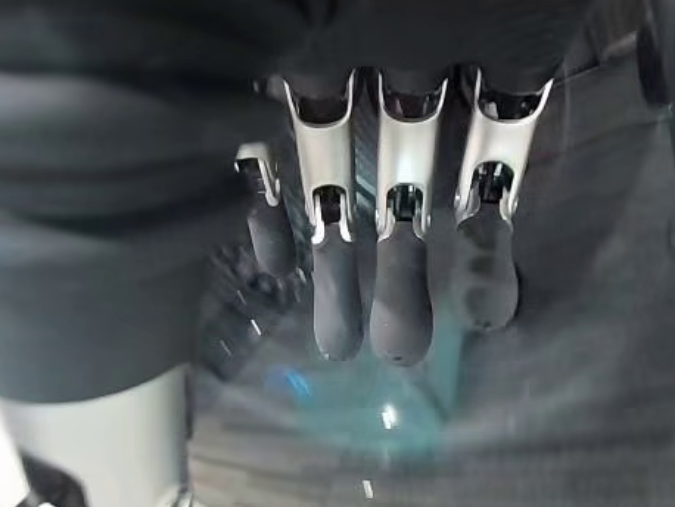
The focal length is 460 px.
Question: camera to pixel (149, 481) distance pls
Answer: about 6.4 centimetres

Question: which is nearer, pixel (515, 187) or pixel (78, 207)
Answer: pixel (78, 207)

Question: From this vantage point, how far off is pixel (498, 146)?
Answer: about 10.3 centimetres

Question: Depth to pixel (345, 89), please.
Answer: about 11.1 centimetres

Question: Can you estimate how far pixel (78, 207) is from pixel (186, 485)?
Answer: about 4.8 centimetres

